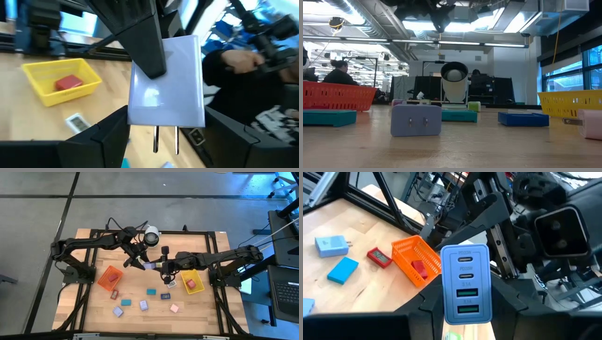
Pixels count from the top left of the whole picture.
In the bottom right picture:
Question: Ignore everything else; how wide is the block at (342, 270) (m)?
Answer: approximately 0.038 metres

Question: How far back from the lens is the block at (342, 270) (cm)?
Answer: approximately 34.4 centimetres

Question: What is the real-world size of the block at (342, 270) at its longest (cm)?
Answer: approximately 6.2 centimetres

